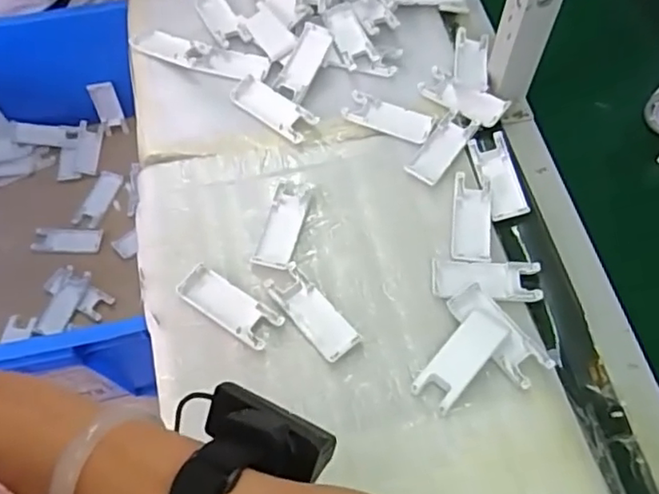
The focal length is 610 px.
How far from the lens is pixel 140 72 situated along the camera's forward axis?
2.416ft

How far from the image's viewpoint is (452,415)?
1.761 feet

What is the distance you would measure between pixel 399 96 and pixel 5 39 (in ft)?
1.924

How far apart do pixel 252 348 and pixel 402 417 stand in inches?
5.97

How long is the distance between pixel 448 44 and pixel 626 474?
1.690ft

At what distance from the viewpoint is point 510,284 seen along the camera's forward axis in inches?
23.46

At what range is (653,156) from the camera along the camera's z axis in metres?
0.698

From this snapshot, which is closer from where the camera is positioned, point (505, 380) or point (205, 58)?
point (505, 380)

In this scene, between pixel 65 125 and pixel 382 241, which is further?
pixel 65 125

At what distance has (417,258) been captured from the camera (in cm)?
61.2

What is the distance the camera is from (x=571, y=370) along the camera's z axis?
1.865 feet

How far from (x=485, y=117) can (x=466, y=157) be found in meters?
0.056

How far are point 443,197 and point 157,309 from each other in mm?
315

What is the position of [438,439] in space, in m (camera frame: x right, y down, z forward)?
(0.095, 0.167, 0.528)

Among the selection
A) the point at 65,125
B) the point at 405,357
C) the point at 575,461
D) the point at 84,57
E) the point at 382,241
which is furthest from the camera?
the point at 65,125

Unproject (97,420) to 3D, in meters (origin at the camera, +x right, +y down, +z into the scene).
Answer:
(-0.121, 0.090, 0.318)

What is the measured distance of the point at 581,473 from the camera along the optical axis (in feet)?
1.643

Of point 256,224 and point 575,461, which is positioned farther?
point 256,224

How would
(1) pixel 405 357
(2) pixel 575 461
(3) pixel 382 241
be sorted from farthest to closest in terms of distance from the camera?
(3) pixel 382 241
(1) pixel 405 357
(2) pixel 575 461

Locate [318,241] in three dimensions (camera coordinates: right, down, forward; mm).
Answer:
(-11, -5, 629)

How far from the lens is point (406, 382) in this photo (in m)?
0.556

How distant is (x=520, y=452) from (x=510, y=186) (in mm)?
278

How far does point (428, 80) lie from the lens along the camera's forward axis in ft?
2.376
